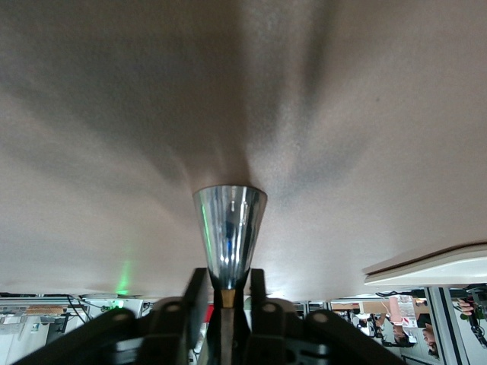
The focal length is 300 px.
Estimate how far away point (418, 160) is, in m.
0.123
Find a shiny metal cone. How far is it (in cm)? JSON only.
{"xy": [229, 209], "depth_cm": 14.3}
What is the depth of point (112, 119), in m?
0.095
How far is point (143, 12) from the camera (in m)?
0.062
